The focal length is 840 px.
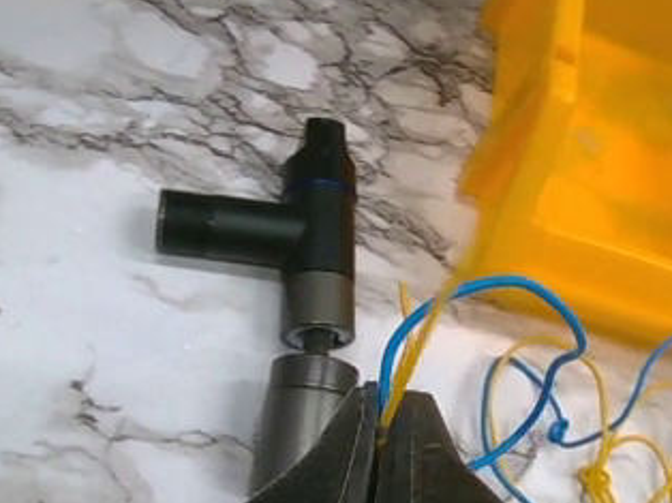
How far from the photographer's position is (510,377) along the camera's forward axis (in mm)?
287

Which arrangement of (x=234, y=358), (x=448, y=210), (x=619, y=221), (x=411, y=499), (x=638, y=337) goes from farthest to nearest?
1. (x=619, y=221)
2. (x=448, y=210)
3. (x=638, y=337)
4. (x=234, y=358)
5. (x=411, y=499)

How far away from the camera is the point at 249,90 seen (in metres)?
0.314

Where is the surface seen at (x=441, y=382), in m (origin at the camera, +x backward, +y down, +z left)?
(-0.279, 0.044, -0.036)

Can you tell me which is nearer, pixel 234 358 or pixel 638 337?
pixel 234 358

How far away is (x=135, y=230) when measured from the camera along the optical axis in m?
0.274

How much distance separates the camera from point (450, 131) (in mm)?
334

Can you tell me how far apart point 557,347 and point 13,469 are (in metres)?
0.182

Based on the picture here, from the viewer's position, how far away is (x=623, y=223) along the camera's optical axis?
0.335m

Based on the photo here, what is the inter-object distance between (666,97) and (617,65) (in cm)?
2.8

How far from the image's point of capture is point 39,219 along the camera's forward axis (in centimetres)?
26.7

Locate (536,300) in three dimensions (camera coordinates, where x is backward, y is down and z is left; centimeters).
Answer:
(-28.7, 1.7, -7.0)

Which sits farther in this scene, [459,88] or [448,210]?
[459,88]

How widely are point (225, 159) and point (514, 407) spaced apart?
13.1 centimetres

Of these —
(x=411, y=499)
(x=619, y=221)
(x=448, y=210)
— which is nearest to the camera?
(x=411, y=499)

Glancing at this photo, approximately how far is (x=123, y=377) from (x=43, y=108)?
0.315 feet

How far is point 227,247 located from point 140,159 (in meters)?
0.047

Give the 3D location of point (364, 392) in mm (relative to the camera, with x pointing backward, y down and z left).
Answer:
(-138, 23, -5)

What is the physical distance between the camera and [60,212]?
0.270 m

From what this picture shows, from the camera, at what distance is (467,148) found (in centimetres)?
33.2

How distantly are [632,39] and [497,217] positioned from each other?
17.2cm

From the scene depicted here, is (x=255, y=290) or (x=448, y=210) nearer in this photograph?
(x=255, y=290)

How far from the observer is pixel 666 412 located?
30.0cm
